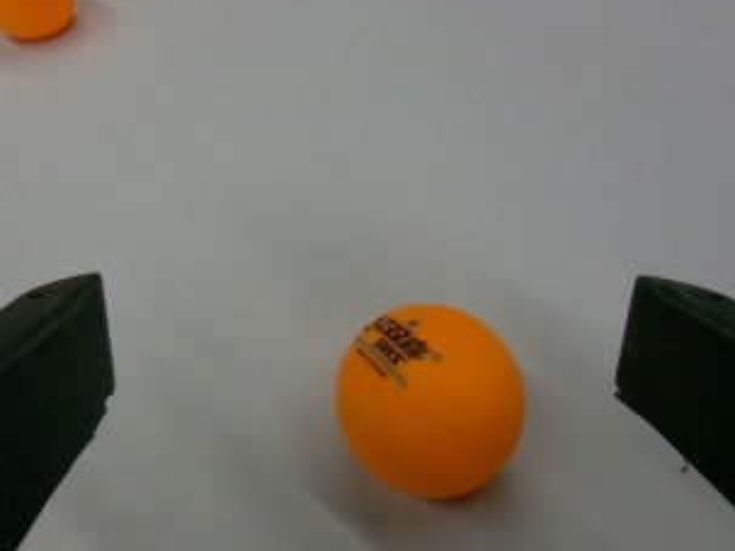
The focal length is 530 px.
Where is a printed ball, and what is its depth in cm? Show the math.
Location: (430, 399)
Opposite edges: (362, 331), (499, 469)
Span in pixels = √((499 − 362)² + (469 − 331)²) = 194 px
Physical span ≈ 3.8 cm
Distance from the camera = focal length × physical span ÷ span in pixels = 530 × 3.8 ÷ 194 = 10.4 cm
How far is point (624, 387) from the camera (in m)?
0.09
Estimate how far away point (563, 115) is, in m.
0.19
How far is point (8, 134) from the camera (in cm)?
19.3
